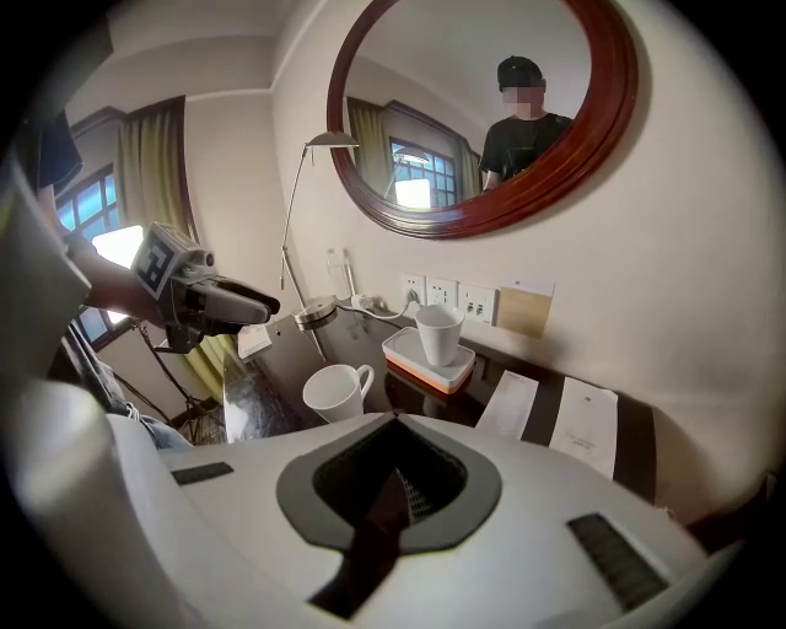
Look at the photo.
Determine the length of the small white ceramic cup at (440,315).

About 111 mm

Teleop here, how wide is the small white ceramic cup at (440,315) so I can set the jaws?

About 63 mm

